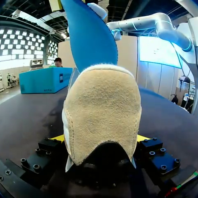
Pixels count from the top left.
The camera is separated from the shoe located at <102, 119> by 2 inches.
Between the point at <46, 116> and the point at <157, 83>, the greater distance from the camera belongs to the point at <157, 83>.
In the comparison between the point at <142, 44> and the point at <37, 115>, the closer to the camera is the point at <37, 115>.
